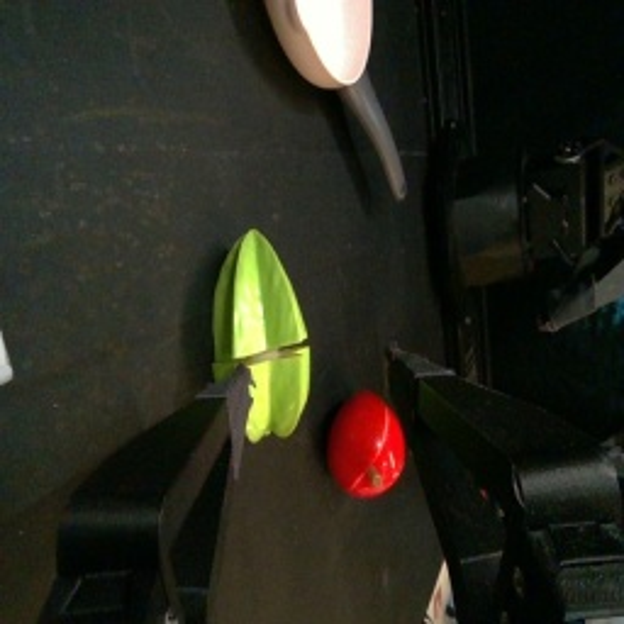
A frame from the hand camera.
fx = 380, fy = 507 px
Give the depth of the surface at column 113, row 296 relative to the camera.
14.0 centimeters
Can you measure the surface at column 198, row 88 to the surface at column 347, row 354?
15.8 centimeters
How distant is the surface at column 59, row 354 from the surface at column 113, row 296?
2.3 centimeters
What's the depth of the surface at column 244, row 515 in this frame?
19.0 centimeters
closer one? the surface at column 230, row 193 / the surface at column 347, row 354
the surface at column 230, row 193
